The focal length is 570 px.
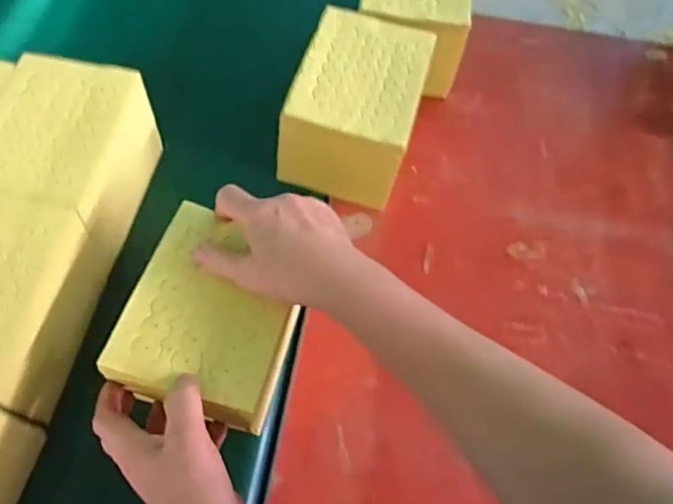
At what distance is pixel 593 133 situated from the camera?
0.727 meters

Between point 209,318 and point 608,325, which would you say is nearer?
point 209,318

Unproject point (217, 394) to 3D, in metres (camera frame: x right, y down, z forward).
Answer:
(-0.083, 0.099, 0.384)

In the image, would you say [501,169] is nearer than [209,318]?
No

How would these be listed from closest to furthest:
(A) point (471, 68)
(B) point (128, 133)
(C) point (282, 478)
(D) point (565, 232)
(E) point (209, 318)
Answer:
1. (E) point (209, 318)
2. (C) point (282, 478)
3. (B) point (128, 133)
4. (D) point (565, 232)
5. (A) point (471, 68)

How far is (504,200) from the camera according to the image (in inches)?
25.82

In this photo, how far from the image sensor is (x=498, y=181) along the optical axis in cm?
67.2

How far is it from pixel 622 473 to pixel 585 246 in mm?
365

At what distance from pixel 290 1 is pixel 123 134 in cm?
41.0

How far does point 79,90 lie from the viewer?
51.5 cm

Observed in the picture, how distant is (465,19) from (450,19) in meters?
0.015

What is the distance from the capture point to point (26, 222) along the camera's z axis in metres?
0.438

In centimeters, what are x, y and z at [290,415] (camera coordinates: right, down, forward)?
(-4.1, 14.6, 49.9)

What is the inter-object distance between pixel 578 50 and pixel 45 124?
0.669m

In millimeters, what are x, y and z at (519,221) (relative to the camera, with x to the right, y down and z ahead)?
(193, -32, 636)

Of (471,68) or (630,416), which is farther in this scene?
(471,68)

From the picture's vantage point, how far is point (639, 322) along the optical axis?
584 mm

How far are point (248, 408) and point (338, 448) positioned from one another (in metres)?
0.137

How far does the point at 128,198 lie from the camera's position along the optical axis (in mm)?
561

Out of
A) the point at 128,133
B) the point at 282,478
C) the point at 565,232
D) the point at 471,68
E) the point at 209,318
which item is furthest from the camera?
the point at 471,68

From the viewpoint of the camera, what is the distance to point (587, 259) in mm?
620

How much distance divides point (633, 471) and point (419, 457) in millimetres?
210

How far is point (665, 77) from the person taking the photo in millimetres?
782
